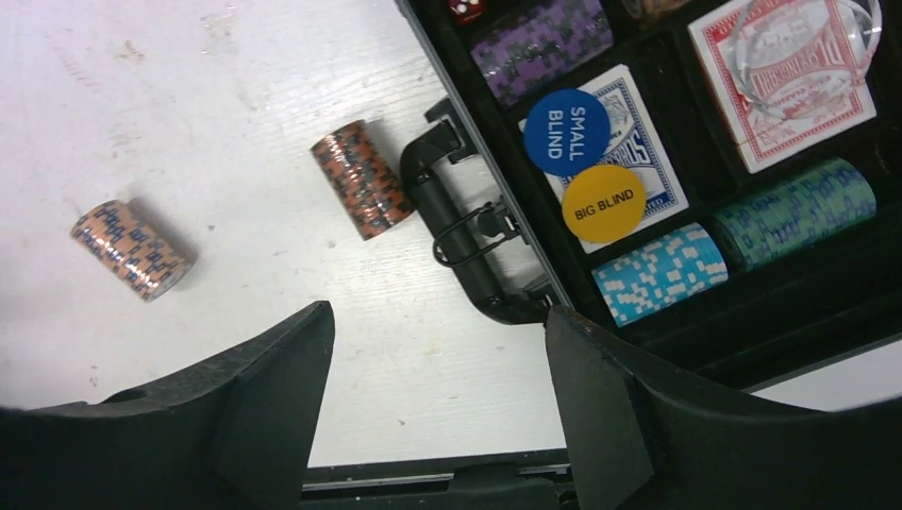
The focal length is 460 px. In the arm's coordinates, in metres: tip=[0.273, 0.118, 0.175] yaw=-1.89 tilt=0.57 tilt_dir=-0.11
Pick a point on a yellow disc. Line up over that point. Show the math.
Yellow disc: at (602, 204)
Spot straight below the gripper: (474, 210)
Gap right in the image ≈ 0.076 m
Gap up in the image ≈ 0.007 m
Image right, in the arm's axes = (cos(yaw), sin(yaw)) = (cos(-1.89), sin(-1.89)) = (-0.314, -0.949)
Image up, in the arm's axes = (-sin(yaw), cos(yaw)) = (0.949, -0.314)
Move = gap right * image right + gap up * image up = 0.076 * (-0.314, -0.949) + 0.007 * (0.949, -0.314) = (-0.017, -0.074) m
Target = tip + move = (0.273, 0.118) + (-0.017, -0.074) = (0.256, 0.044) m
Length of the move = sqrt((-0.017)^2 + (-0.074)^2) = 0.076 m
Lined up to begin with (within 0.02 m)? 0.076 >= 0.02, so no
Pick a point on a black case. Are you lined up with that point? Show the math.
Black case: at (806, 310)
Spot straight below the gripper: (474, 210)
Gap right in the image ≈ 0.206 m
Gap up in the image ≈ -0.056 m
Image right, in the arm's axes = (cos(yaw), sin(yaw)) = (cos(-1.89), sin(-1.89)) = (-0.314, -0.949)
Image up, in the arm's axes = (-sin(yaw), cos(yaw)) = (0.949, -0.314)
Move = gap right * image right + gap up * image up = 0.206 * (-0.314, -0.949) + (-0.056) * (0.949, -0.314) = (-0.118, -0.178) m
Target = tip + move = (0.273, 0.118) + (-0.118, -0.178) = (0.155, -0.060) m
Length of the move = sqrt((-0.118)^2 + (-0.178)^2) = 0.214 m
Lined up (within 0.02 m)? 0.214 >= 0.02, so no
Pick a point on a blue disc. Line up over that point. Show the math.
Blue disc: at (568, 121)
Spot straight below the gripper: (474, 210)
Gap right in the image ≈ 0.053 m
Gap up in the image ≈ 0.054 m
Image right, in the arm's axes = (cos(yaw), sin(yaw)) = (cos(-1.89), sin(-1.89)) = (-0.314, -0.949)
Image up, in the arm's axes = (-sin(yaw), cos(yaw)) = (0.949, -0.314)
Move = gap right * image right + gap up * image up = 0.053 * (-0.314, -0.949) + 0.054 * (0.949, -0.314) = (0.035, -0.067) m
Target = tip + move = (0.273, 0.118) + (0.035, -0.067) = (0.308, 0.051) m
Length of the move = sqrt(0.035^2 + (-0.067)^2) = 0.076 m
Lined up to begin with (within 0.02 m)? 0.076 >= 0.02, so no
